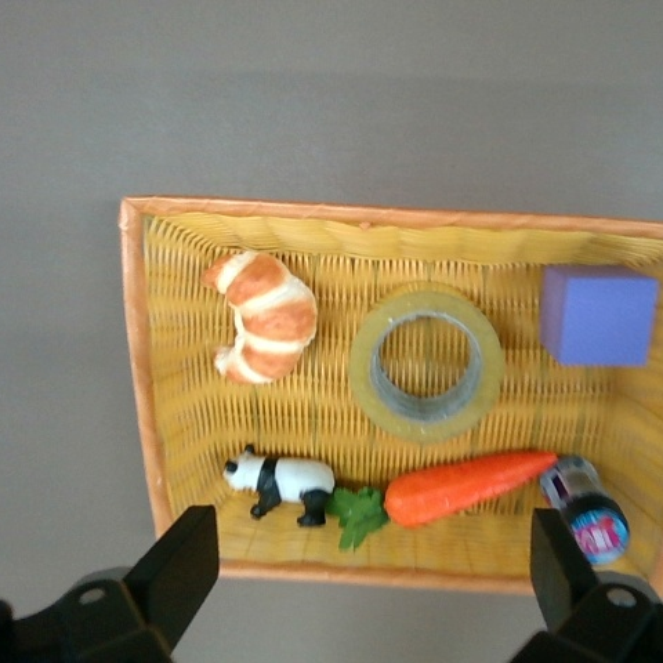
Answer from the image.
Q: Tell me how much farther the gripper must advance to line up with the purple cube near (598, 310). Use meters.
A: 0.200
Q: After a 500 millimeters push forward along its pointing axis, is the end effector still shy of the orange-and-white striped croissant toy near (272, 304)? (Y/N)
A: N
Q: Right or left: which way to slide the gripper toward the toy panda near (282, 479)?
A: left
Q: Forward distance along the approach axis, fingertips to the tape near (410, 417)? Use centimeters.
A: 23.2
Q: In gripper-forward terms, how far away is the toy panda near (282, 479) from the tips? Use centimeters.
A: 25.5
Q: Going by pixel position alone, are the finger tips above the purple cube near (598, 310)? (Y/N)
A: N
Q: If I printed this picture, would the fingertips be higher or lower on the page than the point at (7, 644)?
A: higher
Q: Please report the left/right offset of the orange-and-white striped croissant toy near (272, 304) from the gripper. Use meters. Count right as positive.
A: -0.085
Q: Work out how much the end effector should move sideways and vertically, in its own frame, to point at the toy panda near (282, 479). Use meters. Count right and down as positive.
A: -0.090, 0.074
